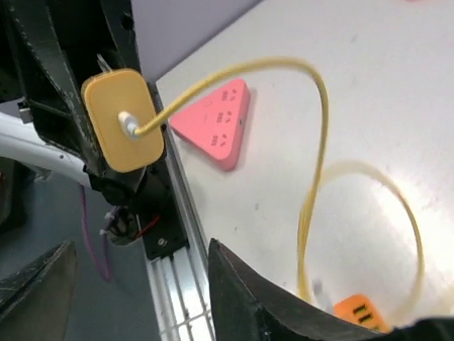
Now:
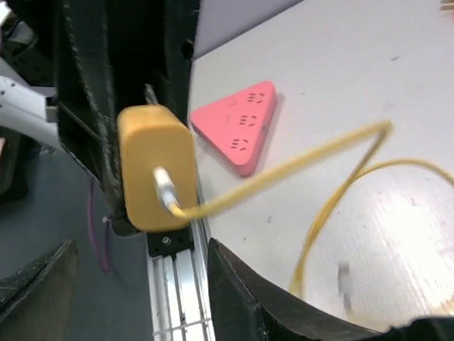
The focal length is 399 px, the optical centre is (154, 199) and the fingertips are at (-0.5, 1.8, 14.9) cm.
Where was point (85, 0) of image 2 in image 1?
[27, 0]
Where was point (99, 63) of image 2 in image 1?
[53, 50]
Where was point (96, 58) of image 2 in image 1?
[50, 47]
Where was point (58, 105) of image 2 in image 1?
[29, 105]
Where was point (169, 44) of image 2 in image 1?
[110, 21]
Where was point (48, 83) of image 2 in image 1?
[12, 95]
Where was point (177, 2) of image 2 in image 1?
out of view
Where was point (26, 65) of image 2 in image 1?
out of view
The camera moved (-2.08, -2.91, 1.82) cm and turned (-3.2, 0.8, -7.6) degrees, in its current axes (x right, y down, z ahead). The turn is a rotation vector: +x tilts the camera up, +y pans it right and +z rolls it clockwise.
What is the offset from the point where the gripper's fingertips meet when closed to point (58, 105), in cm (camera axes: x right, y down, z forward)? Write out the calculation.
Same point in image 1: (29, 105)
Lens distortion: small
With the camera's turn undone = (29, 105) rotated by (3.2, -0.8, 7.6) degrees = (36, 64)
Shift in y = 64 - 105 = -41 px
Pixels from centre = 64 - 199 = -135 px
Depth = (focal length * move down - pixels from centre * move ahead) / shift = (399 * (-2.91) - (-135) * 1.82) / (-41) = (-1161.09 - (-245.7)) / (-41) = -915.39 / (-41) = 22.3 cm
Right of the camera = (x - centre x) * depth / focal length = (58 - 154) * 22.3 / 399 = -5.4 cm
Down from the camera = (y - centre y) * depth / focal length = (105 - 199) * 22.3 / 399 = -5.3 cm
From the fingertips = (right, down, depth) - fingertips = (-5.4, -5.3, 22.3) - (-0.5, 1.8, 14.9) = (-4.9, -7.1, 7.4) cm
Between the fingers? no
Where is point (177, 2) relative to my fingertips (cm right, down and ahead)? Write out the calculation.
Same point in image 1: out of view, so can't triangulate
Estimated depth ~ 19.5 cm
Right of the camera = (x - centre x) * depth / focal length = (177 - 154) * 19.5 / 399 = 1.1 cm
Down from the camera = (y - centre y) * depth / focal length = (2 - 199) * 19.5 / 399 = -9.6 cm
From the fingertips = (right, down, depth) - fingertips = (1.1, -9.6, 19.5) - (-0.5, 1.8, 14.9) = (1.6, -11.4, 4.6) cm
Between the fingers? no
